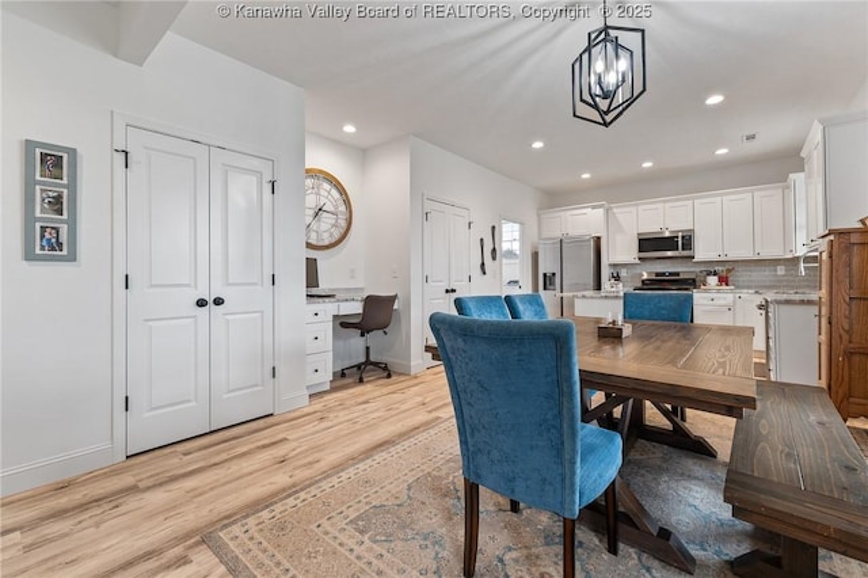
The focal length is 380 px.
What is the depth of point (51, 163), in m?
2.039
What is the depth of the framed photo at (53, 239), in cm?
203.1
